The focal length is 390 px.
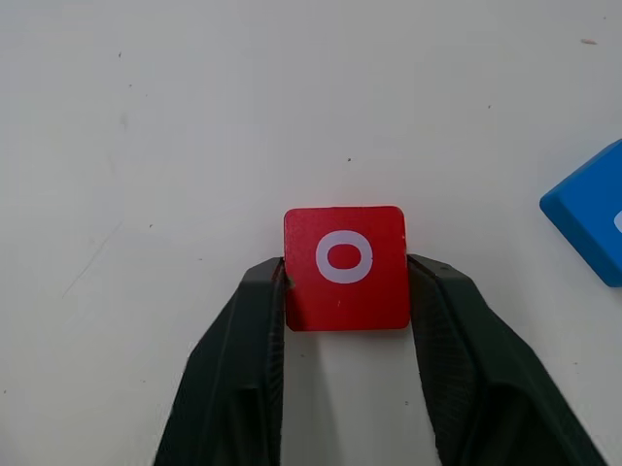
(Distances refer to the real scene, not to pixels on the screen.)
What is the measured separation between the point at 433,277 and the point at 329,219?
0.028 m

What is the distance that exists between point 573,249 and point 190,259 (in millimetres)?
107

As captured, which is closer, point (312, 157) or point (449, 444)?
point (449, 444)

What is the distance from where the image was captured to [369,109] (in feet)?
0.386

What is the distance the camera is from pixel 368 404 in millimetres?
98

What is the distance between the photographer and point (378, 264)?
0.092 m

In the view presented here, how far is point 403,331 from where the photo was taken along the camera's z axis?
0.104 metres

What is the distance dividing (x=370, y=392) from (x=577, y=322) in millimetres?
59

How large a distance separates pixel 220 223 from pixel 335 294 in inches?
1.63

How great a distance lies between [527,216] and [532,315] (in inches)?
1.09

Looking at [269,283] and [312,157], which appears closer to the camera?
[269,283]

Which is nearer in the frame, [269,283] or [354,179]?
[269,283]

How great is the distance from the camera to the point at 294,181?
0.372ft

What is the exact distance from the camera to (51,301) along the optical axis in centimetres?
10.9

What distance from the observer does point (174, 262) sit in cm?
11.0

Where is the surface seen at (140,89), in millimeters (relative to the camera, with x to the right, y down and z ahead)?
(-52, -46, 121)

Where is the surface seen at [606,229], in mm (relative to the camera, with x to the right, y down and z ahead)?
(77, -1, 97)

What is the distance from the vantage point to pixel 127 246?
0.111m

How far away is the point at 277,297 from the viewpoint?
8.0 centimetres

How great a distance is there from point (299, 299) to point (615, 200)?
0.279 feet

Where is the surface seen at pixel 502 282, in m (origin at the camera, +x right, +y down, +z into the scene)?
(0.055, 0.014, 0.106)
